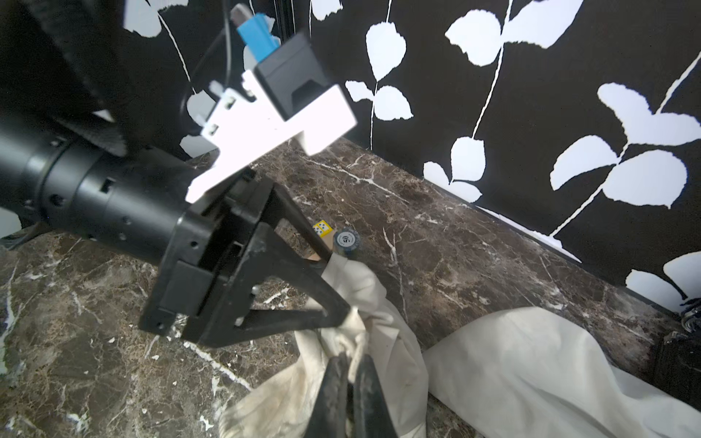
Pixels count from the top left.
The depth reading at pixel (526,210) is 0.470 m.
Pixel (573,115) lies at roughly 0.358 m from the camera.
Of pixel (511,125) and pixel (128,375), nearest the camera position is pixel (128,375).
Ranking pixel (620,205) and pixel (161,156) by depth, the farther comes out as pixel (620,205).
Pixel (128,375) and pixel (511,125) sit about 0.648 m from each other.
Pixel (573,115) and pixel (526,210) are 0.167 m apart.
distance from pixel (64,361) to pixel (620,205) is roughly 0.790 m
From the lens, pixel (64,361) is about 0.302 m away.
